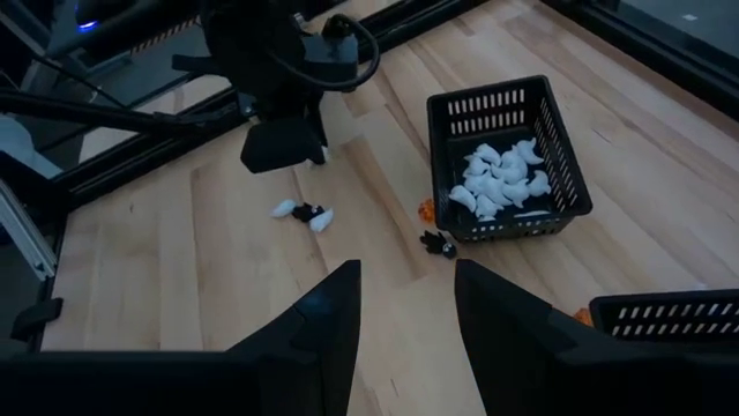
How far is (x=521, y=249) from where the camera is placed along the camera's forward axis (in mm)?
322

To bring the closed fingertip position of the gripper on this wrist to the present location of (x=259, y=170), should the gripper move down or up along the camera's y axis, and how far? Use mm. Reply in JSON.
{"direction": "up", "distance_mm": 53}

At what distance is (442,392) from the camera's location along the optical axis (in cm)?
27.9

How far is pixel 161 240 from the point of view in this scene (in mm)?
451

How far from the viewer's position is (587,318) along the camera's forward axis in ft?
0.90

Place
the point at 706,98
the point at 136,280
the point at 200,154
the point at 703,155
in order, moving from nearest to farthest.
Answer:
the point at 703,155, the point at 706,98, the point at 136,280, the point at 200,154

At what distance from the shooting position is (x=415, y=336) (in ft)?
1.00

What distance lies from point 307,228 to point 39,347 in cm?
32.6

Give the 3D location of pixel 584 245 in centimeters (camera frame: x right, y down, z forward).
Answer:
(17.5, 3.0, 30.8)

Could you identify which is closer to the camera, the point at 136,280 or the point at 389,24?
the point at 136,280

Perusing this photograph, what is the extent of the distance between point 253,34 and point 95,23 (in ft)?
2.37

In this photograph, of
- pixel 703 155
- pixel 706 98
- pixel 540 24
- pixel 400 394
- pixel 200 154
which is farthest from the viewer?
pixel 200 154

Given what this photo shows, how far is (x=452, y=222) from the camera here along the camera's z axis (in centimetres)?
32.8

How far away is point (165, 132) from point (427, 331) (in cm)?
42.9

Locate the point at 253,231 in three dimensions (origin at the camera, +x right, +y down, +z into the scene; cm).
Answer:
(-12.9, 2.5, 41.7)

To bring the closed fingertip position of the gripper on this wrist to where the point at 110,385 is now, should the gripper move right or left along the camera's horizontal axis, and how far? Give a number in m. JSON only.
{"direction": "left", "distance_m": 0.036}

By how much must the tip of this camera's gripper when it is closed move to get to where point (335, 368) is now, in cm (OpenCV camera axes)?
(-1.7, 1.1, -4.0)

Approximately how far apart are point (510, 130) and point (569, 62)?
12.1 centimetres

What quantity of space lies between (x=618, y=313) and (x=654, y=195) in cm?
14.0

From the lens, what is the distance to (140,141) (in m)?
0.55

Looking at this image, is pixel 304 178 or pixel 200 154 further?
pixel 200 154

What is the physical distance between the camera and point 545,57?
44.1cm

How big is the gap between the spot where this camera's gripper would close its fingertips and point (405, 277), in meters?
0.23

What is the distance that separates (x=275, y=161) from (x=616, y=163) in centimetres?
30.7

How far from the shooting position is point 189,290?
396mm

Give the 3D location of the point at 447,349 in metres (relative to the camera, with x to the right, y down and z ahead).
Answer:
(0.060, 0.110, 0.294)

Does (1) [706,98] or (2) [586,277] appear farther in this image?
(1) [706,98]
